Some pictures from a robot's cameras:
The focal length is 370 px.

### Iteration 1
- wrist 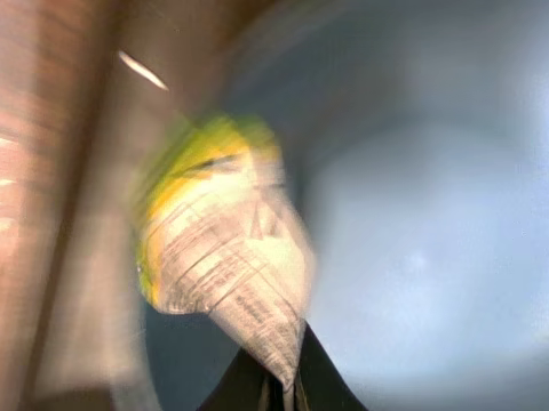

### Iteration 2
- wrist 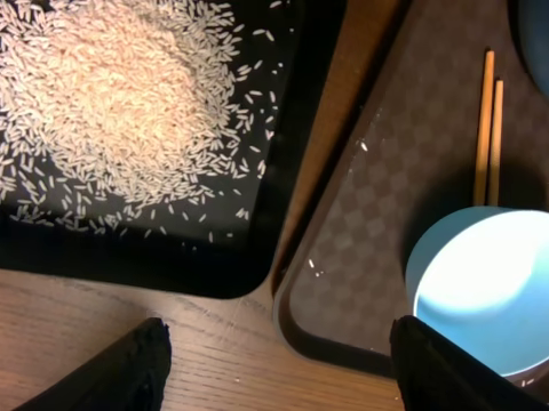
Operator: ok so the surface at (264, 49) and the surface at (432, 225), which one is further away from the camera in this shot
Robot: My answer is the surface at (432, 225).
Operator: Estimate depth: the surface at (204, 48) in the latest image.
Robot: 0.205 meters or so.
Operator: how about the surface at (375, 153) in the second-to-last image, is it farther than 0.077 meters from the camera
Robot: Yes
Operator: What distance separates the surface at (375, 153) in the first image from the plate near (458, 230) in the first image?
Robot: Estimated: 0.051 meters.
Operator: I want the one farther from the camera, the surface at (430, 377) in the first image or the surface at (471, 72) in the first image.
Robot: The surface at (430, 377) in the first image is more distant.
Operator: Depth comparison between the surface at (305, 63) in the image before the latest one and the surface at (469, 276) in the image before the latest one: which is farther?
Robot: The surface at (469, 276) in the image before the latest one.
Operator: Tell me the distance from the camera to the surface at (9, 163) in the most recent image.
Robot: 0.203 meters.
